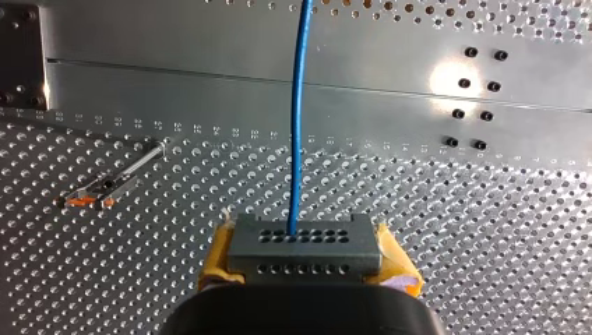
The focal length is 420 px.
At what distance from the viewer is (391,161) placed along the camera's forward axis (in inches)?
17.76

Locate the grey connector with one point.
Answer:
[305, 242]

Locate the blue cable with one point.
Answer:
[298, 119]

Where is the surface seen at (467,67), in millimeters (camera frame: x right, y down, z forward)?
(168, -111, 420)

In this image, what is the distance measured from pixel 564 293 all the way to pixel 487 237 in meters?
0.124

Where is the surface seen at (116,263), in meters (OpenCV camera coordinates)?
(-0.207, 0.096, 0.482)

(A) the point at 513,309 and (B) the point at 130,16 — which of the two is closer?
(B) the point at 130,16

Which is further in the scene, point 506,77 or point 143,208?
point 143,208

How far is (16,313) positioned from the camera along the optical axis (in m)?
0.501

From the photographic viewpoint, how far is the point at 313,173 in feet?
1.486

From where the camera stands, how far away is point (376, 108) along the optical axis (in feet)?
1.416

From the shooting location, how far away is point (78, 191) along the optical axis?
0.299 metres

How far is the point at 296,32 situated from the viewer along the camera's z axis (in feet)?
1.341

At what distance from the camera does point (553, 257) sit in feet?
1.594

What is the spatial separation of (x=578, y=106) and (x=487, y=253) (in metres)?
0.181

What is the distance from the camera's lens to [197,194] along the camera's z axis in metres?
0.459

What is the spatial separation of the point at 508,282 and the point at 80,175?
0.497 meters

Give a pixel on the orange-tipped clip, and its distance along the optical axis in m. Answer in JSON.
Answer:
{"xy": [105, 190], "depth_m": 0.319}

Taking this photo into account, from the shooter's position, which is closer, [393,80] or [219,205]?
[393,80]

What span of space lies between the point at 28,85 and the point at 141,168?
0.133 meters
